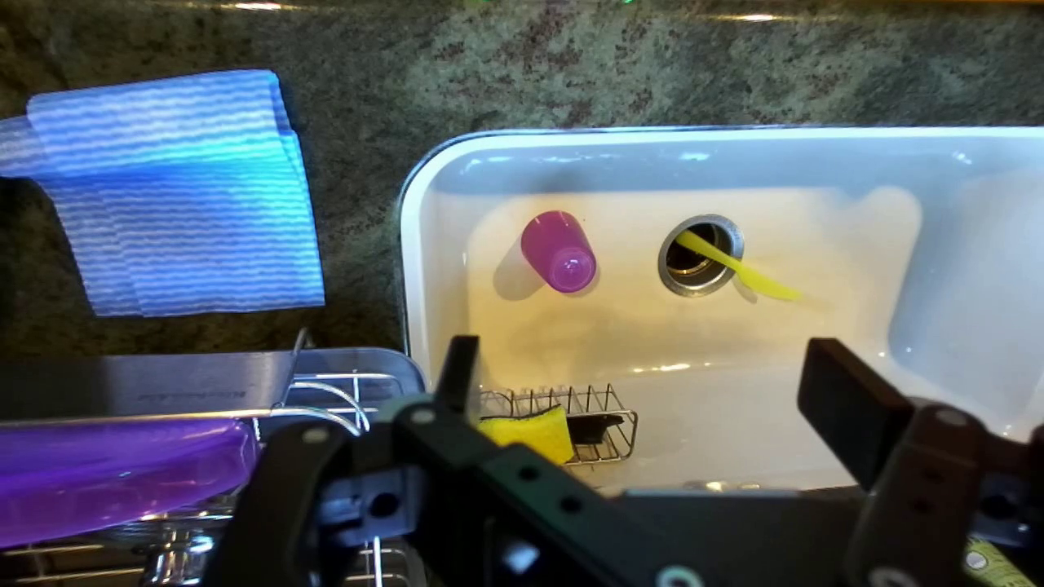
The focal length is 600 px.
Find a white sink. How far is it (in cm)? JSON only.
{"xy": [636, 326], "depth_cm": 78.6}
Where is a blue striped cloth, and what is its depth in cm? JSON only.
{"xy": [188, 219], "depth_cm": 41.8}
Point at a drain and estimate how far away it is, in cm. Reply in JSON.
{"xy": [684, 274], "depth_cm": 77.5}
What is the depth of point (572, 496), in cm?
8.6
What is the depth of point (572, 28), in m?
0.407
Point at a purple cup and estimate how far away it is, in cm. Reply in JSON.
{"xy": [555, 244], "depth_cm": 64.0}
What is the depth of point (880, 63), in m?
0.455
